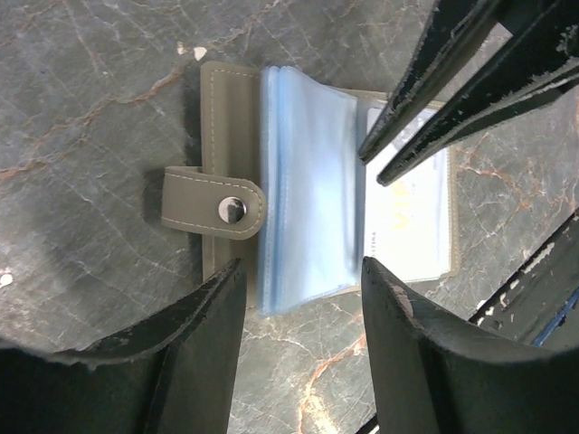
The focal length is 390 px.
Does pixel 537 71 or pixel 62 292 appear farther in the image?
pixel 62 292

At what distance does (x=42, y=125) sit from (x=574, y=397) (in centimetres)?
16.1

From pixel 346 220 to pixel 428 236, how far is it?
6.3 centimetres

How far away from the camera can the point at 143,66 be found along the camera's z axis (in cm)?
15.4

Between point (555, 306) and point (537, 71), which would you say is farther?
point (555, 306)

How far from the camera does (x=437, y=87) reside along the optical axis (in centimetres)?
13.5

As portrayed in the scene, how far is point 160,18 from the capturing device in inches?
6.14

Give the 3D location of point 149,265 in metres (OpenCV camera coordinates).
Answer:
(-0.055, 0.019, 0.158)

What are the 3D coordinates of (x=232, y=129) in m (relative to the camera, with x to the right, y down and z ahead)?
(-0.024, -0.036, 0.165)

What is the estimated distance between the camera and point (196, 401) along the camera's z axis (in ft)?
0.268

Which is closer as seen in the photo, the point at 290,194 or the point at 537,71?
the point at 537,71

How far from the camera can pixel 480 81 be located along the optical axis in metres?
0.113

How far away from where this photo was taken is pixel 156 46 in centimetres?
15.6

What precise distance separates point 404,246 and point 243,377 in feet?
0.349

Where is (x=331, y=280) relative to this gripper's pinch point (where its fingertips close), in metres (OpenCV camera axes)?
(0.015, 0.011, 0.033)

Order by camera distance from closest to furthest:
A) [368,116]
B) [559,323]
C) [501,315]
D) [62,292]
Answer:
[62,292]
[368,116]
[501,315]
[559,323]

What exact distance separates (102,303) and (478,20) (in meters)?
0.159

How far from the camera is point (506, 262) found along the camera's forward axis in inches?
10.91

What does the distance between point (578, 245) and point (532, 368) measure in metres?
0.367

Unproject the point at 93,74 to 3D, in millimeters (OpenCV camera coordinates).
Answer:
(-71, -52, 146)

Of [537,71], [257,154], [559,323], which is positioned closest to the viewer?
[537,71]

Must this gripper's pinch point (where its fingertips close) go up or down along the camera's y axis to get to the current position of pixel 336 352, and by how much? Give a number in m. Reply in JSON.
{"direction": "down", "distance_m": 0.052}

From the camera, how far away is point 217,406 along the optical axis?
0.100m

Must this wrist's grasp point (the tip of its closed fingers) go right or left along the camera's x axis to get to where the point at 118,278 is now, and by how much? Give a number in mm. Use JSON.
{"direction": "left", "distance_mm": 70}

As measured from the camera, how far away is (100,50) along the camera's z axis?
0.147m

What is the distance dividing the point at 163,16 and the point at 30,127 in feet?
0.214

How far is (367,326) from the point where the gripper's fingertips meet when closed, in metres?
0.033
